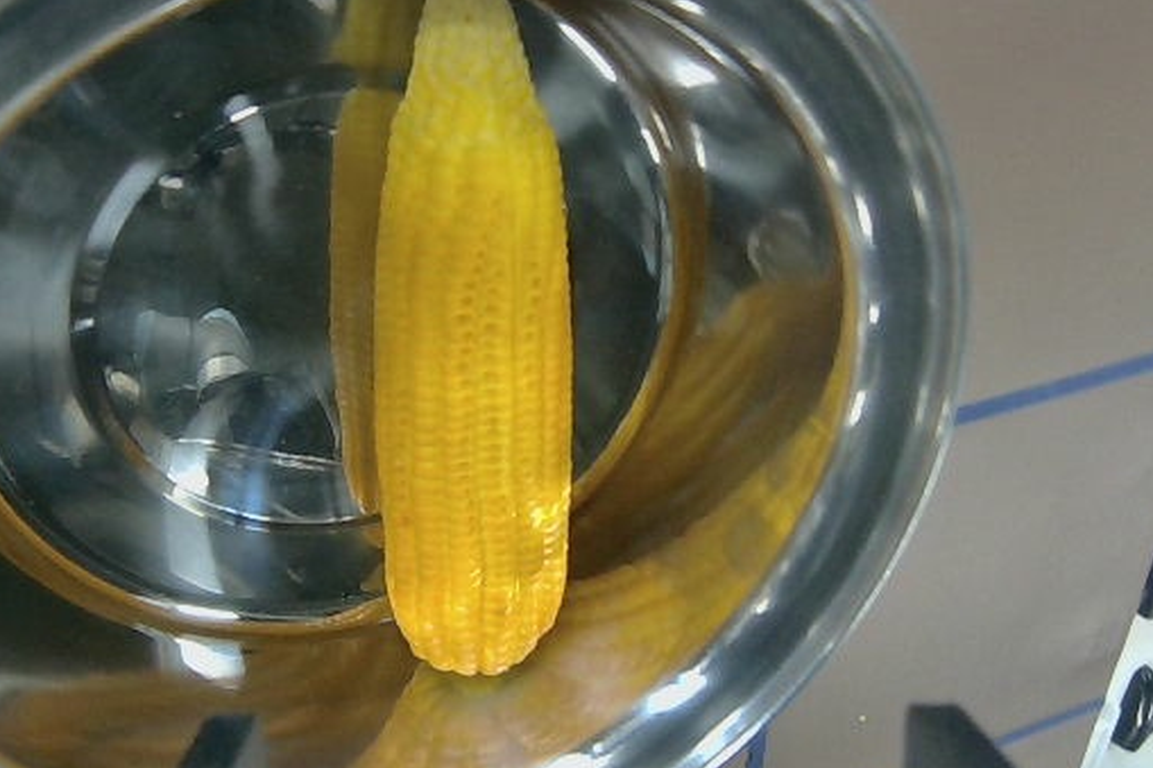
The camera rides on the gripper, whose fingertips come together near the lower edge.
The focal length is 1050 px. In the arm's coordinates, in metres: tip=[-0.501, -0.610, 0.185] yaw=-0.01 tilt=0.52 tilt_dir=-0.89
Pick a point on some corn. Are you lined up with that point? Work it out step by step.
Corn: at (474, 329)
Going straight down, the gripper lands at: (395, 407)
Error right in the image ≈ 0.016 m
Error up in the image ≈ 0.022 m
Image right, in the arm's axes = (cos(yaw), sin(yaw)) = (cos(-0.01), sin(-0.01)) = (1.000, -0.010)
Image up, in the arm's axes = (-sin(yaw), cos(yaw)) = (0.010, 1.000)
Move = error right × image right + error up × image up = 0.016 × (1.000, -0.010) + 0.022 × (0.010, 1.000) = (0.016, 0.022) m
Target = tip + move = (-0.501, -0.610) + (0.016, 0.022) = (-0.485, -0.588) m
Distance to move = √(0.016² + 0.022²) = 0.027 m
Lined up (within 0.02 m)? 0.027 ≥ 0.02, so no
